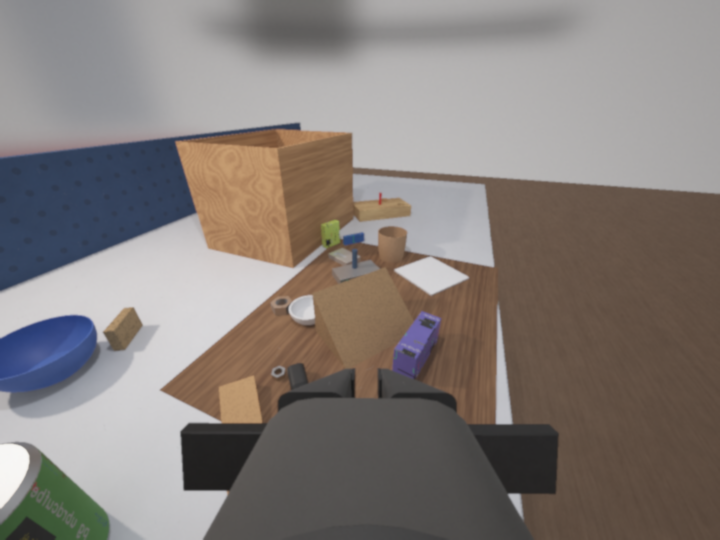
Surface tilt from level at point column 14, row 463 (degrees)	0°
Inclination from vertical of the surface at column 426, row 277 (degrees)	90°
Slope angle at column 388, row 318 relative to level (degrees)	39°
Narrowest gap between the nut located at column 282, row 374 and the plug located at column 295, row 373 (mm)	5 mm
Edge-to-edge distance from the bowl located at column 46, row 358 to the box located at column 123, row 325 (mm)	6 mm
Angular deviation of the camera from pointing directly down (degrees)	59°
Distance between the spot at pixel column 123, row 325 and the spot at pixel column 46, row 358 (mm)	100 mm
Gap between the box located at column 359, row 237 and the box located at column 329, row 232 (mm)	11 mm
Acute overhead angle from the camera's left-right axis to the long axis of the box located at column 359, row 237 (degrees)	26°
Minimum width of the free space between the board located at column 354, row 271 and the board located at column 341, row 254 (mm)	17 mm
